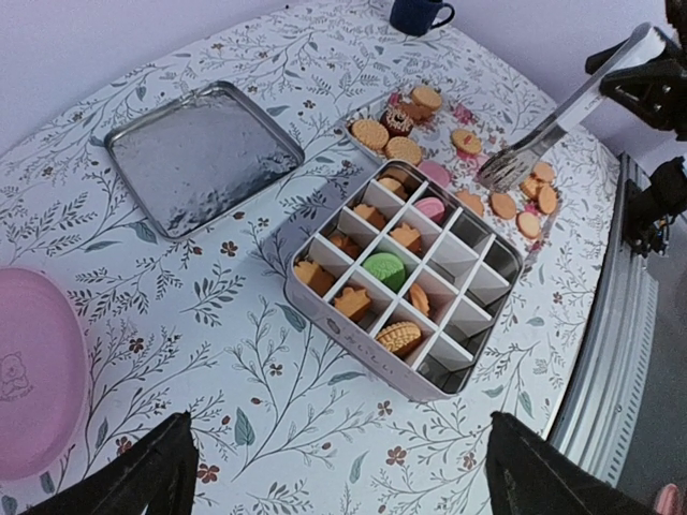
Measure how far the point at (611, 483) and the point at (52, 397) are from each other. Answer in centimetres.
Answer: 61.6
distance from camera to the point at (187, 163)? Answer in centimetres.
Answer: 37.2
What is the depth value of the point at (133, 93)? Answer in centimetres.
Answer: 40.9
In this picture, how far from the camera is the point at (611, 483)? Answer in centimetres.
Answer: 30.5
